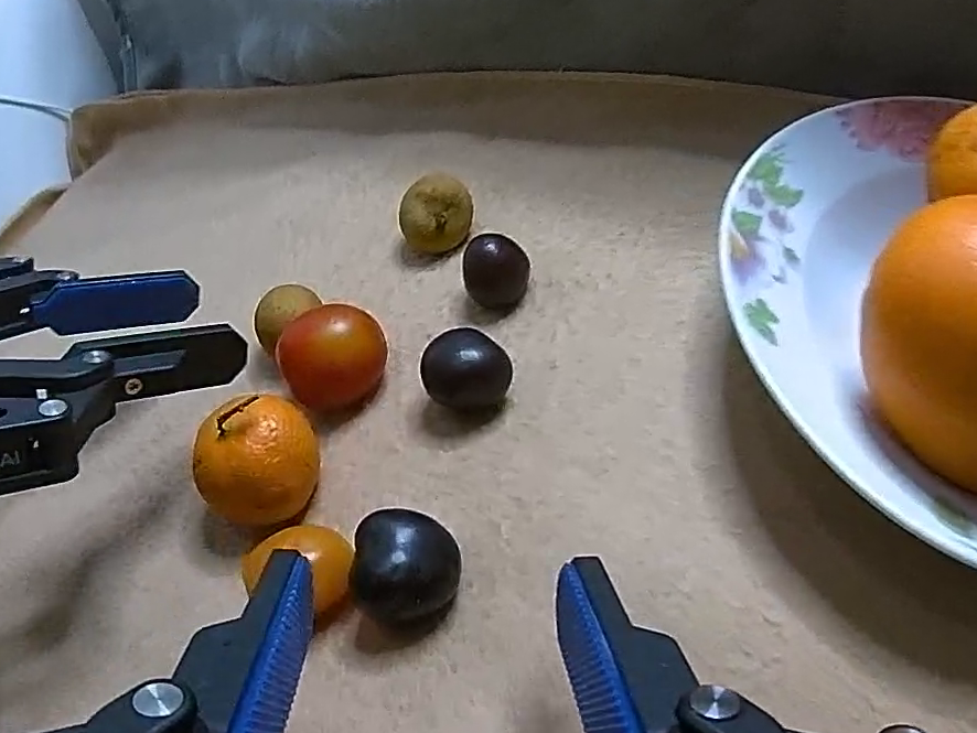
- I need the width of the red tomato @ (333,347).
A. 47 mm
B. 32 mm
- B
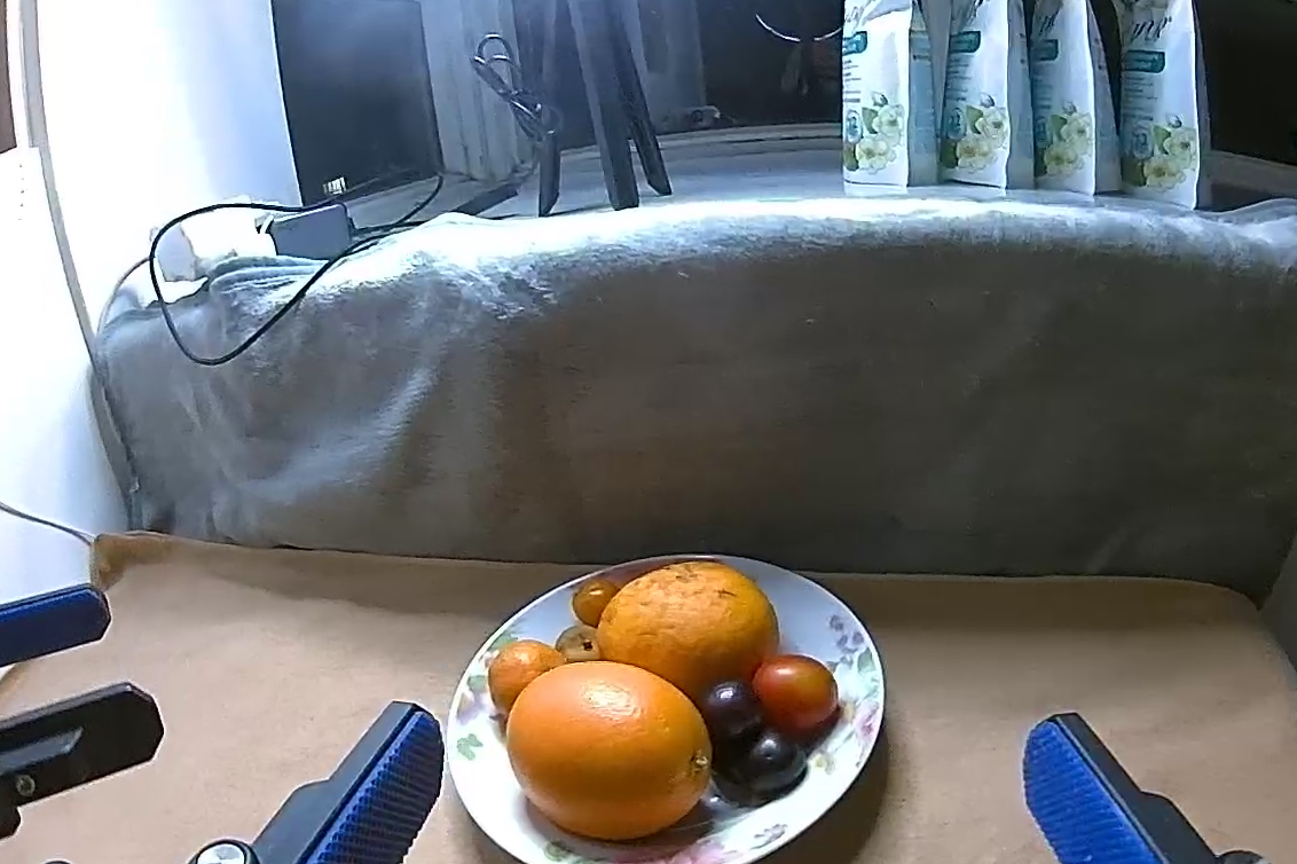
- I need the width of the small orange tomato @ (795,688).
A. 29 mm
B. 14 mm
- A
